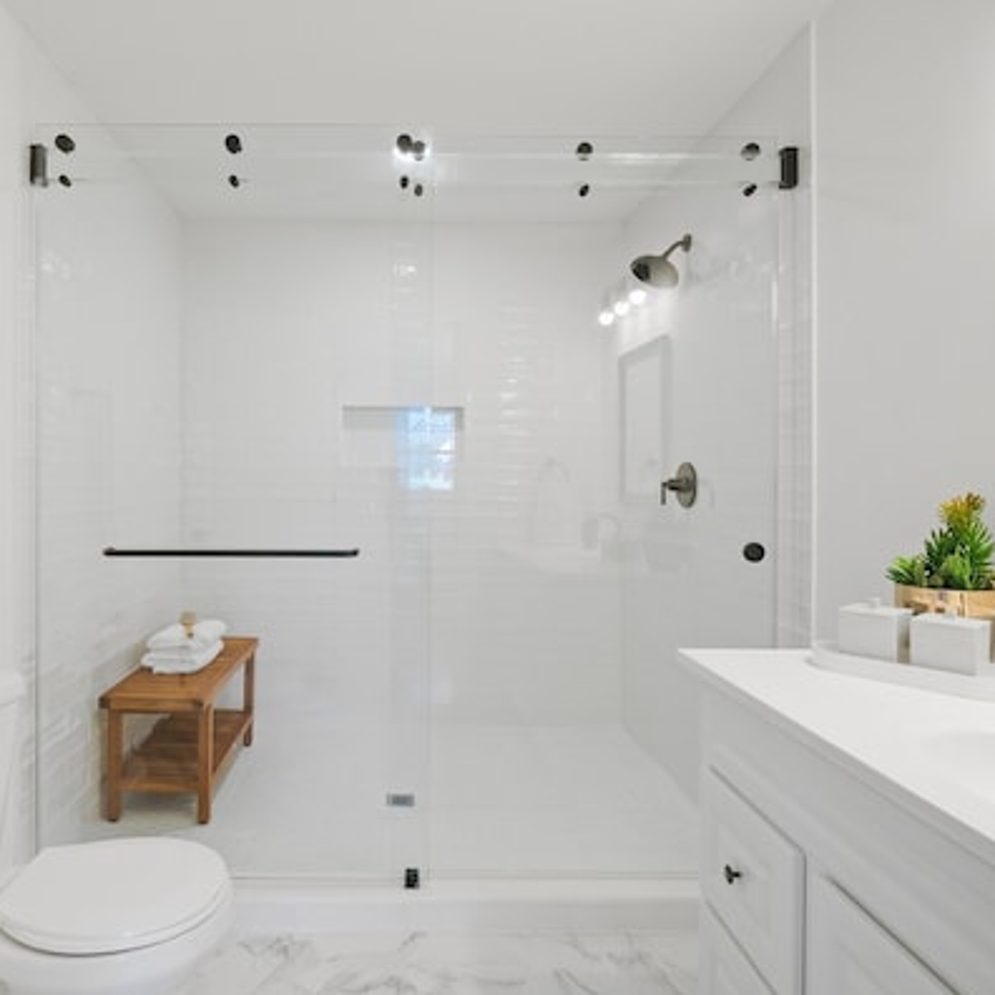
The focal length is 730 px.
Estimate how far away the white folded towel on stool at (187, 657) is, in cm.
212.7
